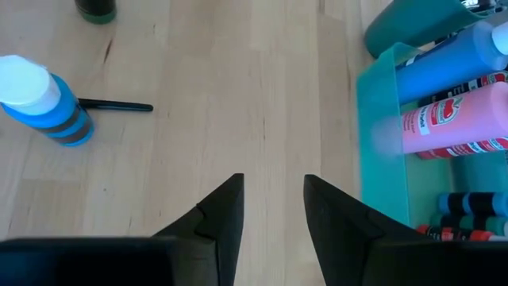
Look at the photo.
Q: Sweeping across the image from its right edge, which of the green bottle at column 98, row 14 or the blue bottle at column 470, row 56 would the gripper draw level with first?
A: The blue bottle
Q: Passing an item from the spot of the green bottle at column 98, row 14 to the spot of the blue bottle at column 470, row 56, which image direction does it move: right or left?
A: Right
